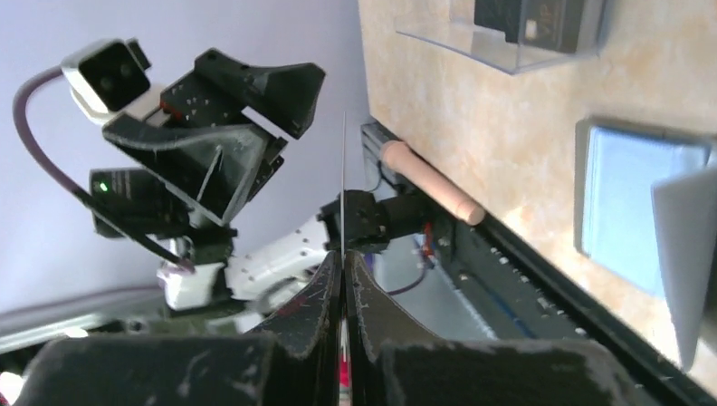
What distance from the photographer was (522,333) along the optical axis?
40.8 cm

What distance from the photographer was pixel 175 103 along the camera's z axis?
28.8cm

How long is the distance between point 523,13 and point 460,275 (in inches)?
13.28

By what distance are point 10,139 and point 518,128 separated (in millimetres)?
818

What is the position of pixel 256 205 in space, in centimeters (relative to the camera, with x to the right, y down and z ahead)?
(-22.4, 0.5, 86.0)

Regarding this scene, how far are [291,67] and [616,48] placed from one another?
0.661 ft

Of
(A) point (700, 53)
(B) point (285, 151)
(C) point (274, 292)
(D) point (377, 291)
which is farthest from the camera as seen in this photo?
(B) point (285, 151)

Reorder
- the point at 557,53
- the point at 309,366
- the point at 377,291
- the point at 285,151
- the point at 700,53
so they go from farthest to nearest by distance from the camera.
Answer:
the point at 285,151, the point at 557,53, the point at 700,53, the point at 377,291, the point at 309,366

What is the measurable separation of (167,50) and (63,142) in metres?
0.253

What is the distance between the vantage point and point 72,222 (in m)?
0.765

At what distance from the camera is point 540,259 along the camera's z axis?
0.365m

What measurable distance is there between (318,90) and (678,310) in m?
0.228

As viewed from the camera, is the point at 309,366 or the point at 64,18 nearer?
the point at 309,366

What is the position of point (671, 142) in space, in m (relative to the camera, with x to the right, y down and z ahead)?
(0.168, -0.032, 0.209)

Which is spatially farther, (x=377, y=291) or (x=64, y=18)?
(x=64, y=18)

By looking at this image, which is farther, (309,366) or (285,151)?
(285,151)

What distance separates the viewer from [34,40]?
621 millimetres

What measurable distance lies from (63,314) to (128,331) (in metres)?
0.138

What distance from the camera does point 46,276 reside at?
0.799m

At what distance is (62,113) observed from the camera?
67.3 cm

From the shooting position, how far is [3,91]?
0.639 m

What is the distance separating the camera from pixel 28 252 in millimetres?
766

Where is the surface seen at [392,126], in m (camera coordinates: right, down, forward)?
(0.057, -0.129, 0.663)
